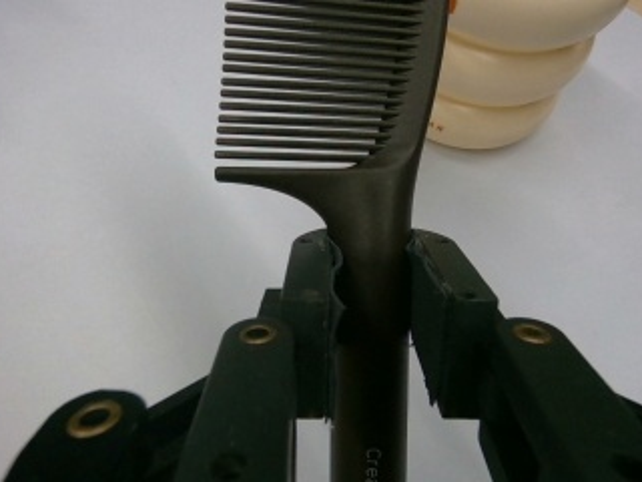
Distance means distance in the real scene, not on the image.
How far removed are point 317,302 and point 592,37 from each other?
0.199 meters

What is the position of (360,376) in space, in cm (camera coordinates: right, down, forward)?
(0.8, 2.9, 9.3)

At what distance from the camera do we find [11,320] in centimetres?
19.4

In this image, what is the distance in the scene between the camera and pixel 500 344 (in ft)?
0.220

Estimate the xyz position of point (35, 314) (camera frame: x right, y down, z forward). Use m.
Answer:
(-0.126, 0.032, 0.195)

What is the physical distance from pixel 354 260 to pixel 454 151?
17.1 centimetres

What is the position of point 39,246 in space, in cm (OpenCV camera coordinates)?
(-13.4, 0.2, 21.0)

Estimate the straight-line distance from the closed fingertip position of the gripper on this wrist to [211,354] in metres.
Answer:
0.106

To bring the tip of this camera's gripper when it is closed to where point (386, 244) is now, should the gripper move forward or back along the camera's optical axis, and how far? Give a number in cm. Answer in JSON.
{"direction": "back", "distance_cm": 1.8}

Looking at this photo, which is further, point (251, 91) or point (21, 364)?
point (21, 364)

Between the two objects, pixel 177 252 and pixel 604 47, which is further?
pixel 604 47

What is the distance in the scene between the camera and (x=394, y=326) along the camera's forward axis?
94mm

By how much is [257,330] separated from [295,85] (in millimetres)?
54

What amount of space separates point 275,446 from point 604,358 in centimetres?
19.6

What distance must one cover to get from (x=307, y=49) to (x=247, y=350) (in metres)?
0.065

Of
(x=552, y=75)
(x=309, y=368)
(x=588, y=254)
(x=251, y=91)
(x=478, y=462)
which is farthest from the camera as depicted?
(x=588, y=254)

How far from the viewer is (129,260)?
20.8 cm

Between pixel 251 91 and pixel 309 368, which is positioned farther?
pixel 251 91

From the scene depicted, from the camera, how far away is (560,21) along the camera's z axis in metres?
0.167

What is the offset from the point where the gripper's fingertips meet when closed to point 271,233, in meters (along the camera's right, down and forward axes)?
(-0.036, -0.010, 0.104)

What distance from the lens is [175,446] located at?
2.52 inches

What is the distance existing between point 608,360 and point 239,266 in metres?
0.173

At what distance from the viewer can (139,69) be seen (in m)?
0.265

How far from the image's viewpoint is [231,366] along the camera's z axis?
0.206 feet

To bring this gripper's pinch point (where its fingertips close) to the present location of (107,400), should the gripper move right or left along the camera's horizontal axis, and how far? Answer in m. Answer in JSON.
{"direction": "left", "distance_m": 0.042}

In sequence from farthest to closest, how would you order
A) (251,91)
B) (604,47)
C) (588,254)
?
1. (604,47)
2. (588,254)
3. (251,91)

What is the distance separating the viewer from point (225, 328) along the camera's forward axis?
0.636ft
